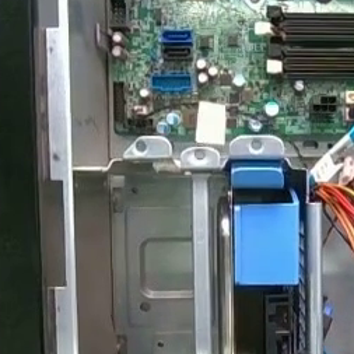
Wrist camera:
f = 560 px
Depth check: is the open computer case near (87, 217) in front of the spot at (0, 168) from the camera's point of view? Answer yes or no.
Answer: no
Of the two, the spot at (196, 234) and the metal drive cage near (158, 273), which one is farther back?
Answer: metal drive cage near (158, 273)
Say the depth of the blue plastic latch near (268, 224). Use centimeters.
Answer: 17.6
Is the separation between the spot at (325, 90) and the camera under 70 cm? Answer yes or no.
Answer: yes
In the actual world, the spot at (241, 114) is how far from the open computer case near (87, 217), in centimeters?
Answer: 10.3
